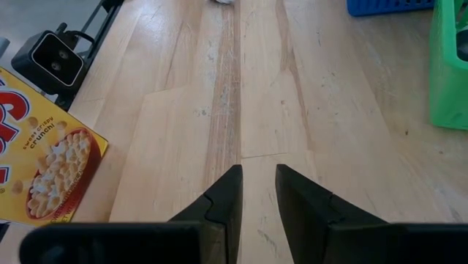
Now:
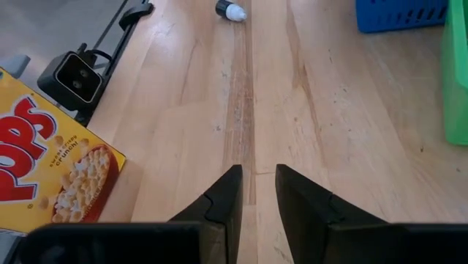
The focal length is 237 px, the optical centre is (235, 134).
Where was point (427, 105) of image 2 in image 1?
[413, 88]
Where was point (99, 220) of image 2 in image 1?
[79, 206]
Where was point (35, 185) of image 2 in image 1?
[7, 169]
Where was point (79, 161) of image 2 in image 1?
[56, 145]
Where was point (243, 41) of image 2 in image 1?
[231, 24]
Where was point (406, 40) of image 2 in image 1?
[395, 24]
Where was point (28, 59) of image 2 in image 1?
[7, 42]
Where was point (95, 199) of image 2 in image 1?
[75, 184]
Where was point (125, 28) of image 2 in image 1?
[109, 10]
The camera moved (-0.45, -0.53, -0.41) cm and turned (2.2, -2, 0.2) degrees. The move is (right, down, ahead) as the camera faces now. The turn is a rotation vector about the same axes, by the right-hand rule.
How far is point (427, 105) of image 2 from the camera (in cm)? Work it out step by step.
Same point in image 1: (413, 88)
Lens distortion: small
With the camera's turn undone = (413, 88) rotated by (-2.2, 2, -0.2) degrees = (425, 96)
Parallax in y = 96 - 105 = -9 px, too small to triangulate
Depth by eye: about 15.6 cm
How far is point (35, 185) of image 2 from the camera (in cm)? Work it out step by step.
Same point in image 1: (7, 169)
Lens distortion: small
With the camera's turn undone = (7, 169) rotated by (-2.2, 2, -0.2) degrees = (21, 178)
Parallax in x = 21 - 35 = -14 px
Pixels from centre = 21 - 235 = -214 px
Depth = (focal length * move right - pixels from centre * move ahead) / parallax = (237 * (-0.45) - (-214) * (-0.41)) / (-14) = (-106.65 - 87.74) / (-14) = -194.39 / (-14) = 13.9 cm
